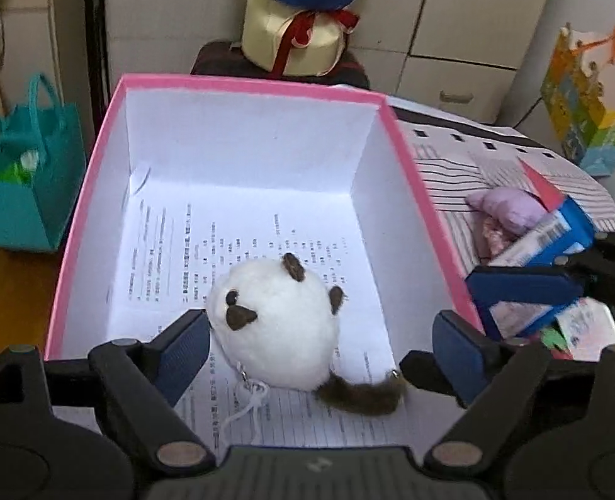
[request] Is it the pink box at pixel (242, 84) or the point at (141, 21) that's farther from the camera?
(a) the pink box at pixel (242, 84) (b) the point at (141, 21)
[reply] (b)
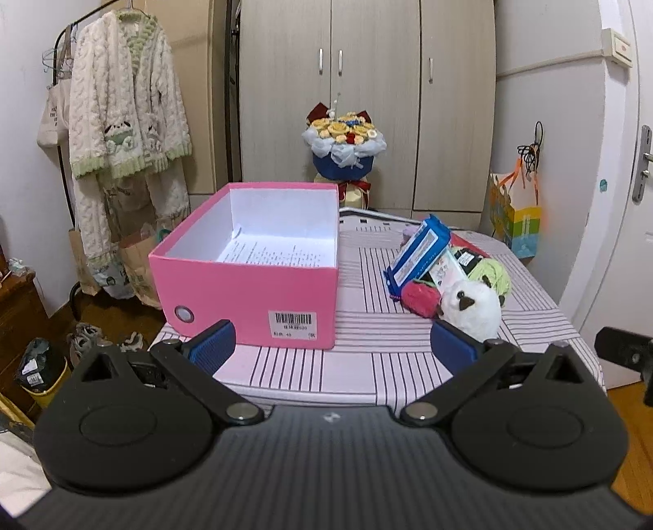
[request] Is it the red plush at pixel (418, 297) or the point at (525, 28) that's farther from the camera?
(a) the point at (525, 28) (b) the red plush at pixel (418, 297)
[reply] (a)
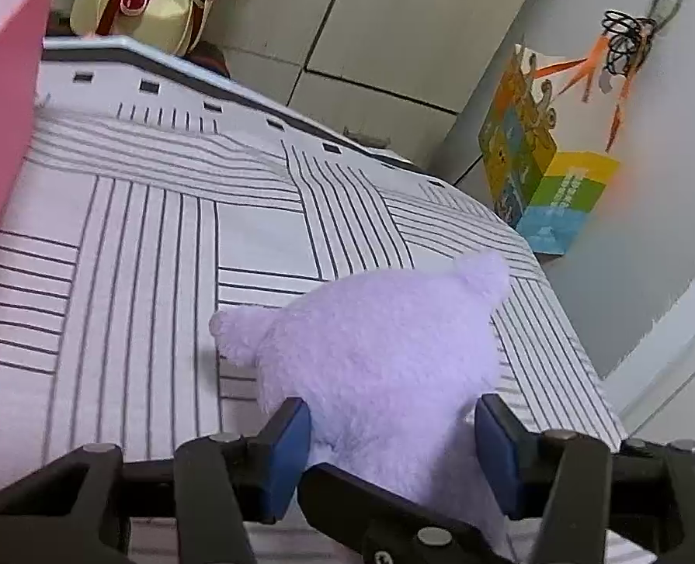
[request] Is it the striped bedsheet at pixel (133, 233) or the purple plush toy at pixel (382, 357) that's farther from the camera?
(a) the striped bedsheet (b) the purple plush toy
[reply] (a)
